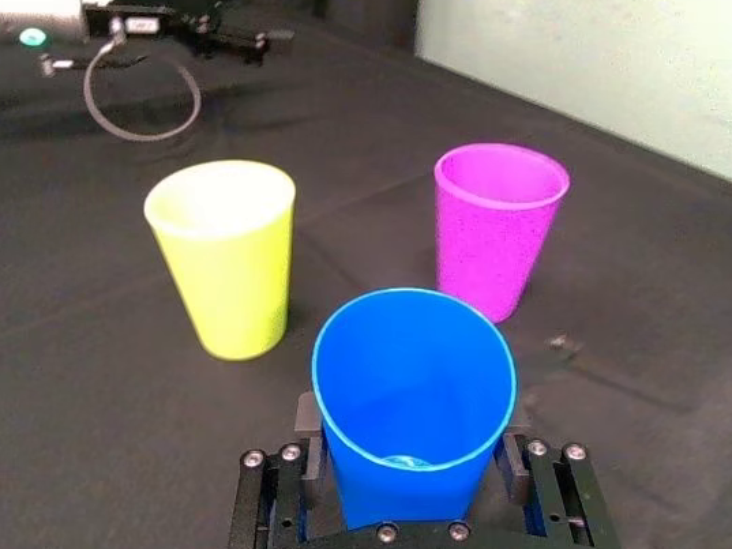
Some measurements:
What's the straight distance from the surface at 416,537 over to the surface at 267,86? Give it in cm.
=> Close to 53.9cm.
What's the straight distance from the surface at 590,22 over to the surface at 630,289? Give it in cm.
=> Close to 59.0cm.
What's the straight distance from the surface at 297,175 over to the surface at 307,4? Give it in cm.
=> Close to 60.8cm.
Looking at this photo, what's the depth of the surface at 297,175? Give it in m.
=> 0.424m or so.
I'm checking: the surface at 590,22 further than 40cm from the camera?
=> Yes
